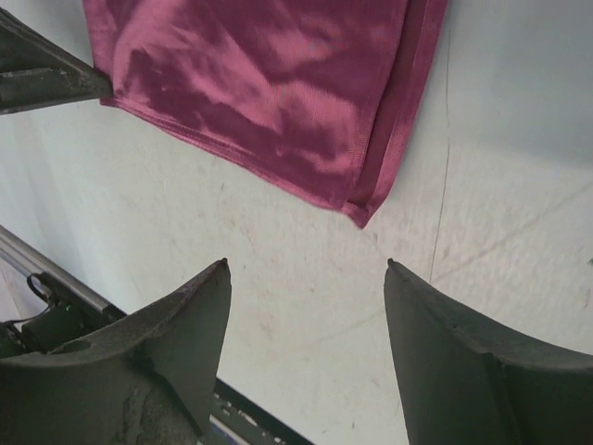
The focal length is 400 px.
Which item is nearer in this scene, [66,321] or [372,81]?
[372,81]

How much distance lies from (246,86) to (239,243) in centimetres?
11.5

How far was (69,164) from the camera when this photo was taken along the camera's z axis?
410 millimetres

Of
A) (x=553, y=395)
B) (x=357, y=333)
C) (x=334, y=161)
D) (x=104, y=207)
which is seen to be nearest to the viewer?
(x=553, y=395)

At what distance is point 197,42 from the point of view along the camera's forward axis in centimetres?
23.7

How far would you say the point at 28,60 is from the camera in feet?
0.895

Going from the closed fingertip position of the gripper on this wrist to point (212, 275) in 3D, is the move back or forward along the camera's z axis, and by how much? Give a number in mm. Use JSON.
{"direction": "back", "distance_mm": 23}

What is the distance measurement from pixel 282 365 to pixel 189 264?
116 mm

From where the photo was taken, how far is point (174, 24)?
243 mm

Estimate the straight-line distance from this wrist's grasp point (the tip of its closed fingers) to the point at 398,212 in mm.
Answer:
77

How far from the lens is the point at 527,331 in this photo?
0.187 metres

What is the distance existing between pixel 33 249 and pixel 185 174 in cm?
44.0

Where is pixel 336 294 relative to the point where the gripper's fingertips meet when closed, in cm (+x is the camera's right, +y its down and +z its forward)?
(2.2, 2.9, 10.7)

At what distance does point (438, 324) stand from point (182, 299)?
2.49 inches

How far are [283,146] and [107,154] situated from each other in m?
0.205

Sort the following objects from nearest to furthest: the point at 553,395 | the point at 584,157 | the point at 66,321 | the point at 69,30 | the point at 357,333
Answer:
the point at 553,395 → the point at 584,157 → the point at 357,333 → the point at 69,30 → the point at 66,321

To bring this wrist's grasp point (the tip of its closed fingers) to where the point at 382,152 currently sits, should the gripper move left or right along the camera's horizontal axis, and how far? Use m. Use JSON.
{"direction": "right", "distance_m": 0.037}

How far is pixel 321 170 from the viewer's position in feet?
0.719

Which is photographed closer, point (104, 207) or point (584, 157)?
point (584, 157)

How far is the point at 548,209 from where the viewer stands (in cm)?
16.1

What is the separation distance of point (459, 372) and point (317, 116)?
0.515 ft

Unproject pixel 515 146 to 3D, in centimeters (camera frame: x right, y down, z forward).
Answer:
(8.9, -3.1, 15.9)

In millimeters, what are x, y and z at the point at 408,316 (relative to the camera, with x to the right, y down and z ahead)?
(32, 27, 113)

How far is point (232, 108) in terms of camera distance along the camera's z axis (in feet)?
0.791

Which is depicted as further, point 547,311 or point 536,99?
point 547,311

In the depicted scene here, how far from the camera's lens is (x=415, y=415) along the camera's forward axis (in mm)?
106

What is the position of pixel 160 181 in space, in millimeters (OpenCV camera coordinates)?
(-108, -33, 323)
